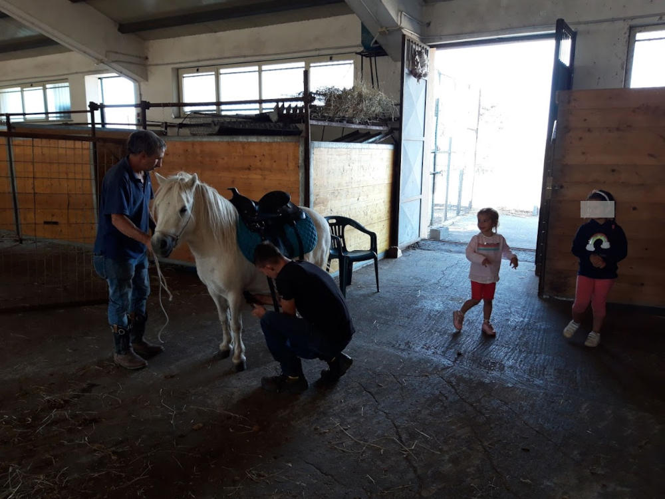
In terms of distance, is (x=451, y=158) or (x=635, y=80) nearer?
(x=635, y=80)

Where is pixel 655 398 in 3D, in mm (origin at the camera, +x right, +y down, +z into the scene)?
(1888, 869, 2688)

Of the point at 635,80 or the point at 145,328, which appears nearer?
the point at 145,328

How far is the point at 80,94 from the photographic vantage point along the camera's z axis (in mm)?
10844

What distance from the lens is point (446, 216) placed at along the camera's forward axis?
8758mm

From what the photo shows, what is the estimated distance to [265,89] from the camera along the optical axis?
8.70m

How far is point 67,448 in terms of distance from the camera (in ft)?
7.31

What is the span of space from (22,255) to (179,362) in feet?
14.1

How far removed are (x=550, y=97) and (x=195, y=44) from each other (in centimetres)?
697

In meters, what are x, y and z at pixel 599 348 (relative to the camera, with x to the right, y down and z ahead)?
(1.97, 0.73, 3.39)

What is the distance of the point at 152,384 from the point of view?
9.41ft

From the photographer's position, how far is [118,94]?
1089 centimetres

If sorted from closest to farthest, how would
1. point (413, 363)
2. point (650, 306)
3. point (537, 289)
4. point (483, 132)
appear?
point (413, 363), point (650, 306), point (537, 289), point (483, 132)

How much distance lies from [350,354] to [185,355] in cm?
117

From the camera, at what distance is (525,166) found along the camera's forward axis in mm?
12289

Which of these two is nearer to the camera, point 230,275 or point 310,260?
point 230,275

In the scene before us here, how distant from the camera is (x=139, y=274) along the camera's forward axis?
10.3 ft

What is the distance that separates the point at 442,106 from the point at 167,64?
5723 mm

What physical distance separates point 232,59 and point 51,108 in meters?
6.08

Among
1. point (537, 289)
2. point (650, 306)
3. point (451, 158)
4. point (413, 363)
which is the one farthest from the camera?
point (451, 158)

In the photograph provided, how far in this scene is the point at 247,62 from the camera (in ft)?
28.5

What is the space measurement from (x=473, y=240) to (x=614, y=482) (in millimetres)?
1934

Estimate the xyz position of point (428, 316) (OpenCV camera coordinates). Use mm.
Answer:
(857, 596, 4098)
